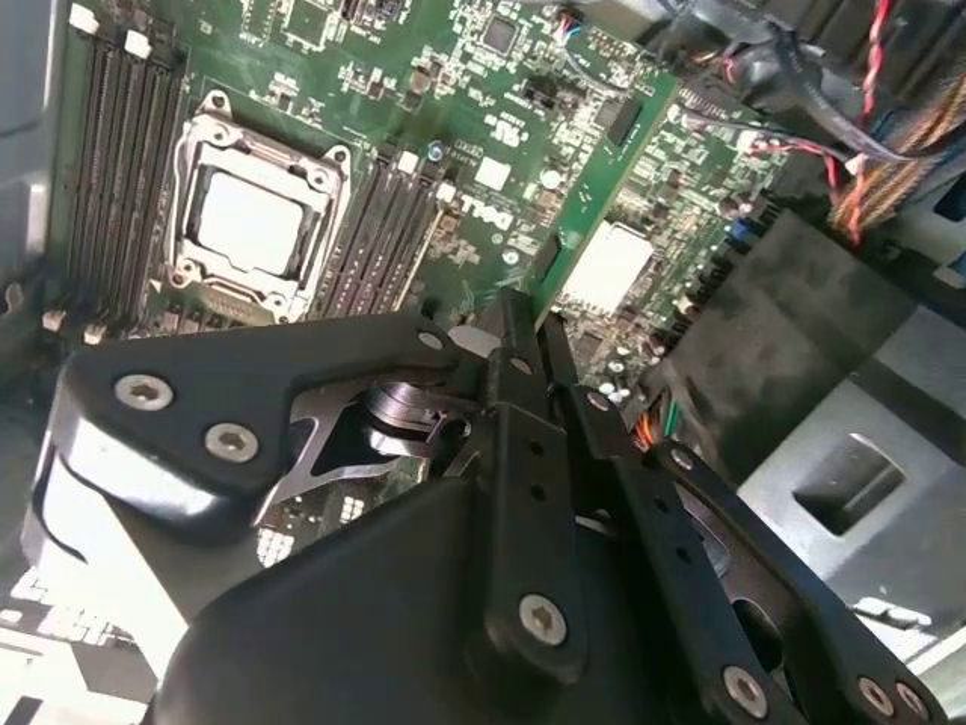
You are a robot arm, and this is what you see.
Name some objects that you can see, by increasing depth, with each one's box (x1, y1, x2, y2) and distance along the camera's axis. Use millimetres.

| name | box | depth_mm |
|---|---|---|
| red wire | [848, 0, 891, 246] | 166 |
| black cable | [774, 26, 966, 162] | 187 |
| black memory slot | [68, 38, 180, 323] | 259 |
| green motherboard | [51, 0, 783, 385] | 268 |

